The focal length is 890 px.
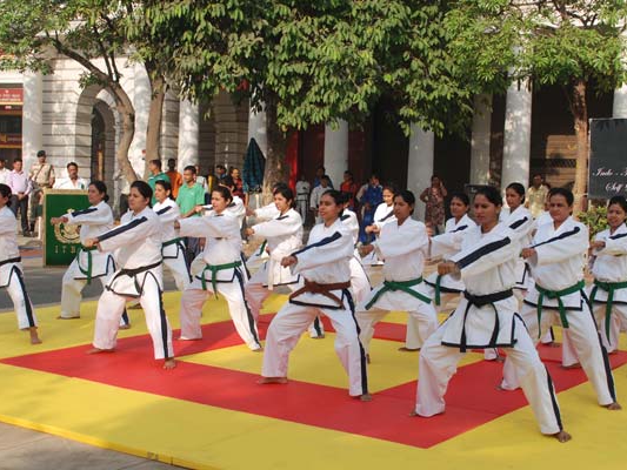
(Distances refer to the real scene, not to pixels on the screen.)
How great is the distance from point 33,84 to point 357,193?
11516 mm

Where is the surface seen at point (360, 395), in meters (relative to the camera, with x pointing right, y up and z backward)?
(0.35, -1.19, -6.62)

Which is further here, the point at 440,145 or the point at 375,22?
the point at 440,145

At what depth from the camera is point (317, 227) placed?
7.14 metres

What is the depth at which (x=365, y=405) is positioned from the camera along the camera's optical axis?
21.3 ft

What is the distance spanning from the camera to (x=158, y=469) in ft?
16.5

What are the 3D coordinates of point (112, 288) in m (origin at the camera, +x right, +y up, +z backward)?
(-1.76, -0.47, -7.79)

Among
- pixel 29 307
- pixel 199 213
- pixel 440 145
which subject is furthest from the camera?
pixel 440 145

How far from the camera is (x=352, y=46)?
13.7 metres

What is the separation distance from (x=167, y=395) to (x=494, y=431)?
242 centimetres

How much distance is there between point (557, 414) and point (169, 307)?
21.7 feet

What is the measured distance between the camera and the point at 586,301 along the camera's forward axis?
6713 mm

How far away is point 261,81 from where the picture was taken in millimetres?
14406

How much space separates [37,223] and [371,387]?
49.7 feet

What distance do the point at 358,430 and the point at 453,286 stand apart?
9.59 ft

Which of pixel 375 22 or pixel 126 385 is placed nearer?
pixel 126 385

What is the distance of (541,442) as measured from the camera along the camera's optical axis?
18.5 feet

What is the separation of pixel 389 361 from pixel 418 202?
14.8 meters

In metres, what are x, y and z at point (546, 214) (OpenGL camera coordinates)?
(2.22, 0.20, -8.48)

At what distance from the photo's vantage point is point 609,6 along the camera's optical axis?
43.5 ft

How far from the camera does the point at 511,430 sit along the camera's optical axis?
5891 mm

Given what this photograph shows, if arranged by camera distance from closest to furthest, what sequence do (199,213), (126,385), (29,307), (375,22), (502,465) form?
(502,465), (126,385), (29,307), (199,213), (375,22)

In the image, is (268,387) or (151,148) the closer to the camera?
(268,387)
